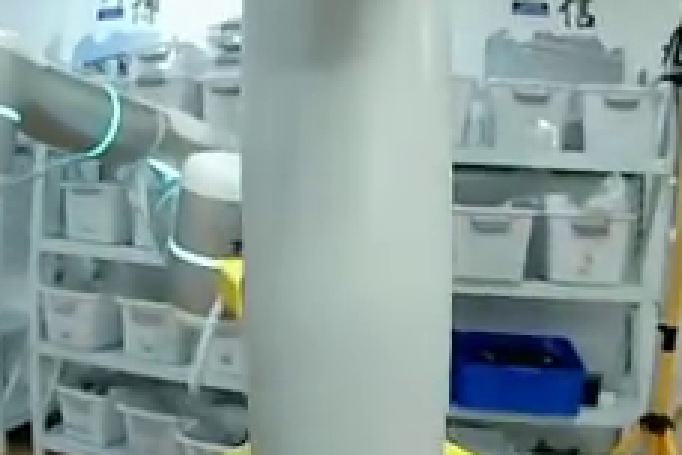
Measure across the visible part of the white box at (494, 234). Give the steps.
Physical size ≈ 22.6 cm
Edges: (491, 279), (496, 207)
Size in the image = sqrt((496 - 491)^2 + (279 - 207)^2) = 72 px
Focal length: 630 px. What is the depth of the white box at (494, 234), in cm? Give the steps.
Distance = focal length * physical size / size in the image = 630 * 22.6 / 72 = 197.8 cm
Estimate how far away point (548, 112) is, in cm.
199.3
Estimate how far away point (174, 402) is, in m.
2.44
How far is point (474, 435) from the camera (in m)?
2.25
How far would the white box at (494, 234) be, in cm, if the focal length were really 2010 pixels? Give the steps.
Distance = focal length * physical size / size in the image = 2010 * 22.6 / 72 = 630.9 cm
